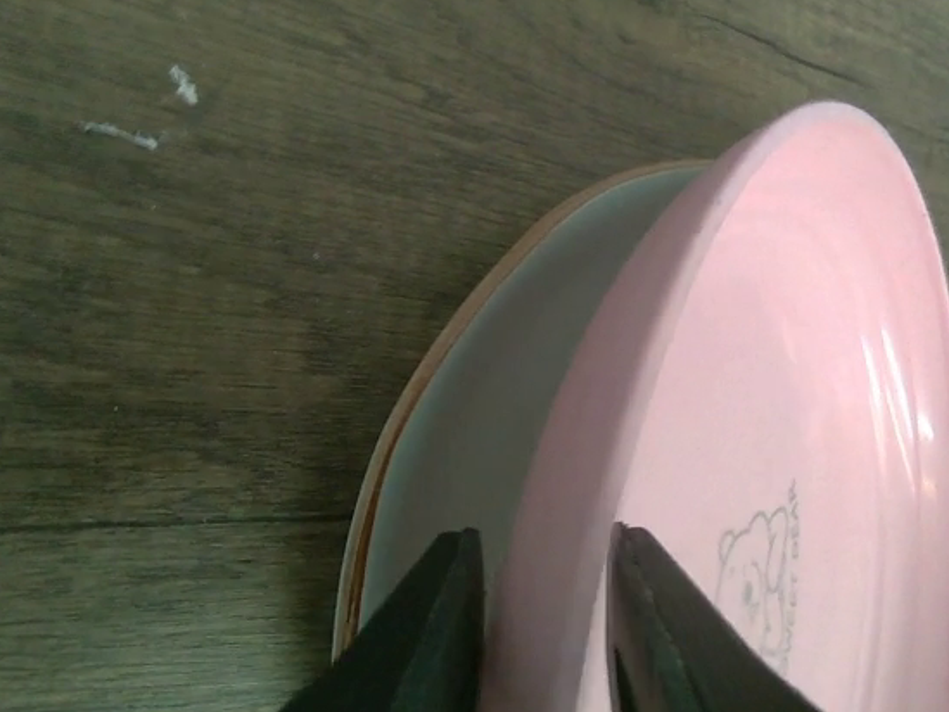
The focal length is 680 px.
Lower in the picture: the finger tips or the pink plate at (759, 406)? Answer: the finger tips
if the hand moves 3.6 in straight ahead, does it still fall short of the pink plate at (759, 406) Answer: no
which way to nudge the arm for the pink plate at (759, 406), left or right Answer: right
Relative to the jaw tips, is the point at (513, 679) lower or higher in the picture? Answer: lower
